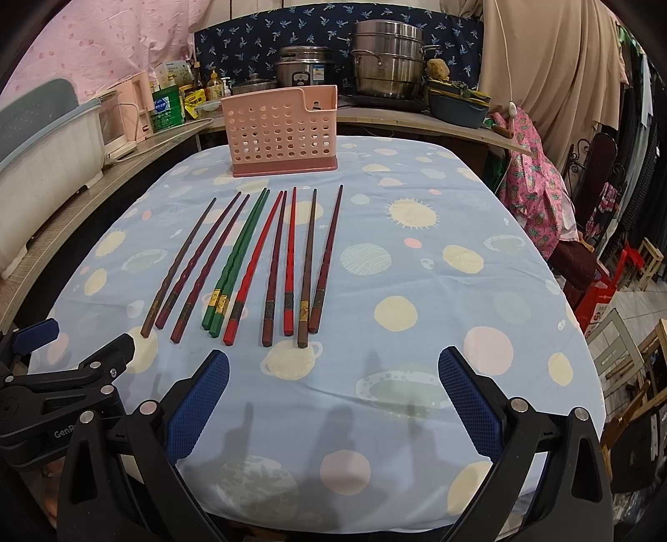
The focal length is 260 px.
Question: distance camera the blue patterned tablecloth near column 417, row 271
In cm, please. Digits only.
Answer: 23.9

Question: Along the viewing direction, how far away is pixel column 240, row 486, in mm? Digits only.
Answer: 113

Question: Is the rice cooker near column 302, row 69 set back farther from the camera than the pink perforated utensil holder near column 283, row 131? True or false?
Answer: true

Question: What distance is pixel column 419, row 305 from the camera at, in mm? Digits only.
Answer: 211

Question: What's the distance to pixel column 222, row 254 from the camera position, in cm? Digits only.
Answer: 26.3

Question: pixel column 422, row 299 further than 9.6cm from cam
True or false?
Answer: true

